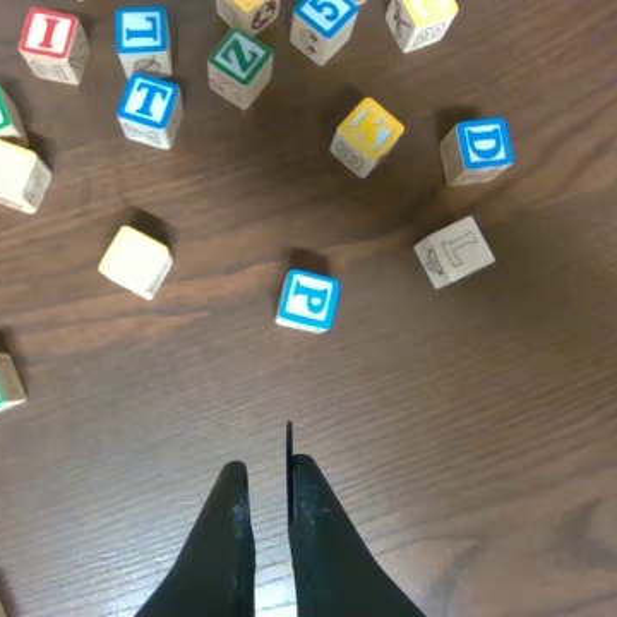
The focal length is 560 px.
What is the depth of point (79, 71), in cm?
35.7
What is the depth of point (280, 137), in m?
0.364
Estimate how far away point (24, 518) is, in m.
0.322
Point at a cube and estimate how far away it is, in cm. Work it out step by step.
Location: (455, 251)
Endpoints: (424, 267), (482, 238)
Apparent size = sqrt((482 - 424)^2 + (267 - 238)^2) = 65 px
Actual size: about 3.8 cm
Distance from the camera = focal length * actual size / apparent size = 560 * 3.8 / 65 = 32.7 cm
